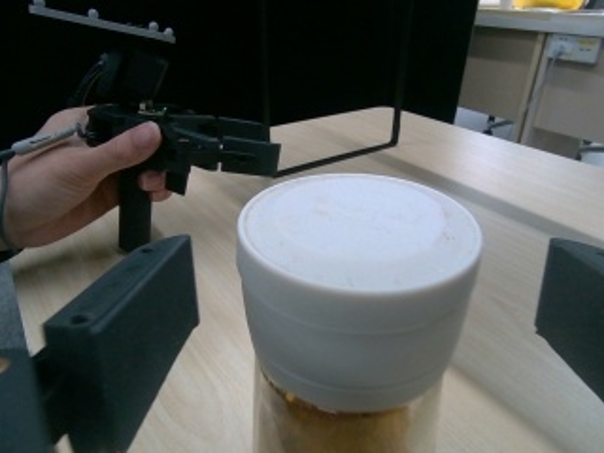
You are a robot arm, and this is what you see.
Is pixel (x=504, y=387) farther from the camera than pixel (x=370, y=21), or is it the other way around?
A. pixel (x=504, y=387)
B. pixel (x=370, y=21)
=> B
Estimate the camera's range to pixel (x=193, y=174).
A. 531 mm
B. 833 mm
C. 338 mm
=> A
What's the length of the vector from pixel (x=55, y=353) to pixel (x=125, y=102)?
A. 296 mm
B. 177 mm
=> A
